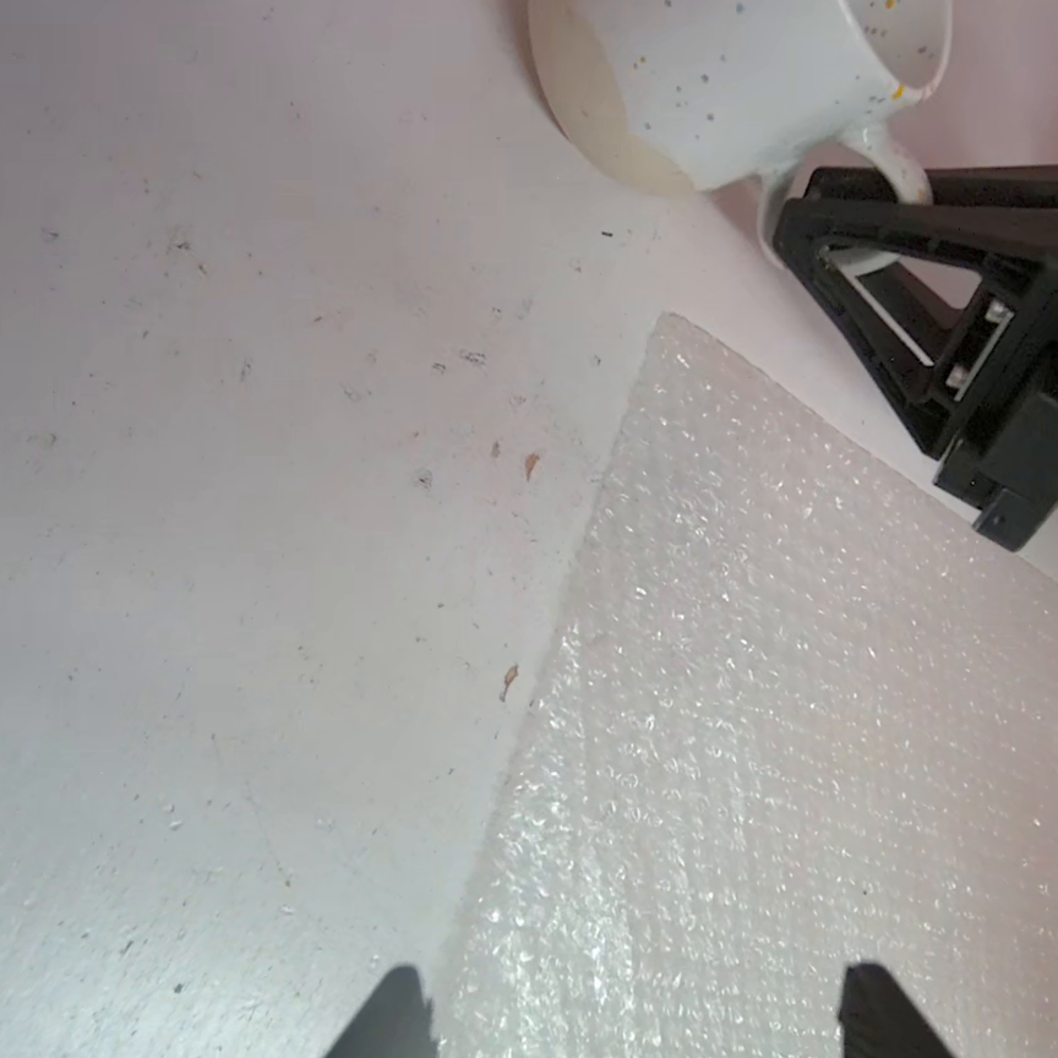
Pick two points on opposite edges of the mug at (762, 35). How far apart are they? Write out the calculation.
Real size ≈ 12.0 cm
Endpoints: (530, 35), (949, 35)
Size in the image = 949 − 530 = 419 px
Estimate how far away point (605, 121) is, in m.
0.248
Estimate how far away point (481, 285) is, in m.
0.247
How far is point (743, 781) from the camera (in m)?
0.303
